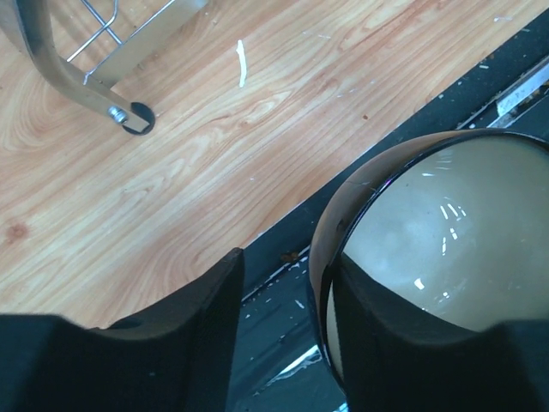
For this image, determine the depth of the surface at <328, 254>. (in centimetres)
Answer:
13.0 centimetres.
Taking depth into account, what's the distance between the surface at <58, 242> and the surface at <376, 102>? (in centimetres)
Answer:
26.2 centimetres.
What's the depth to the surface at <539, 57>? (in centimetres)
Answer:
29.8 centimetres.
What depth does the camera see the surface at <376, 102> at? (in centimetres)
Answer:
28.3 centimetres.
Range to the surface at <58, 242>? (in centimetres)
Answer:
28.0 centimetres.
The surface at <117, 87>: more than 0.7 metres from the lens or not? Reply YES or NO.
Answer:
NO.
